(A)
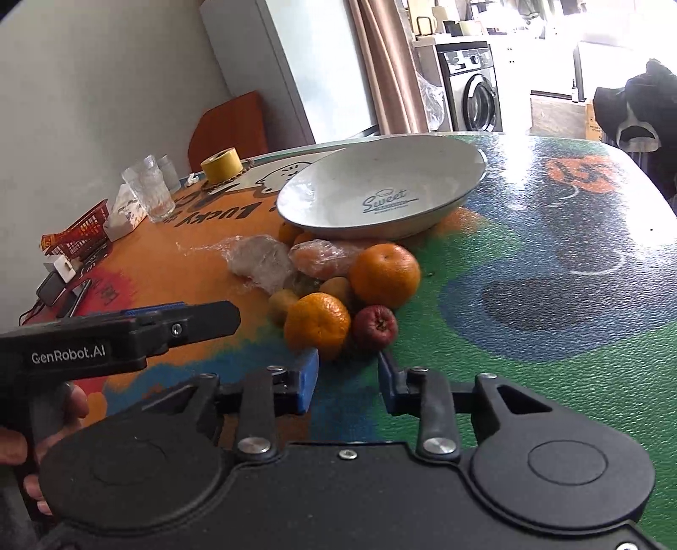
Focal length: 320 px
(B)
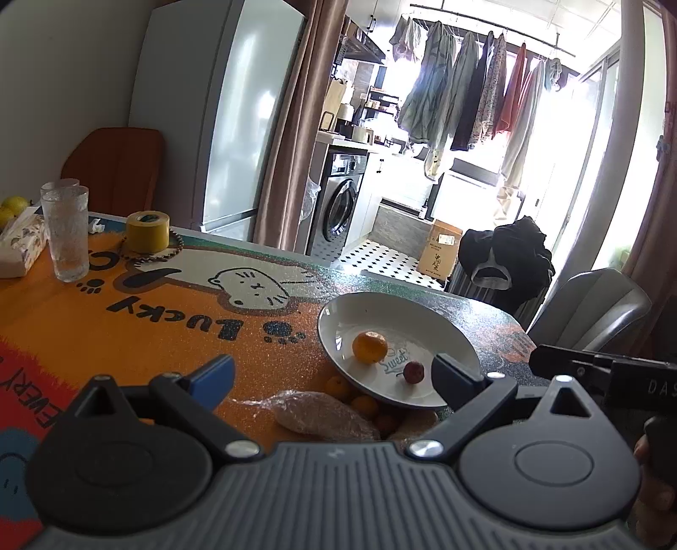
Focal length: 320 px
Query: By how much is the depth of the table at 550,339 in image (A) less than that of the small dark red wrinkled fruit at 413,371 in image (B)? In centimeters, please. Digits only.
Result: 18.4
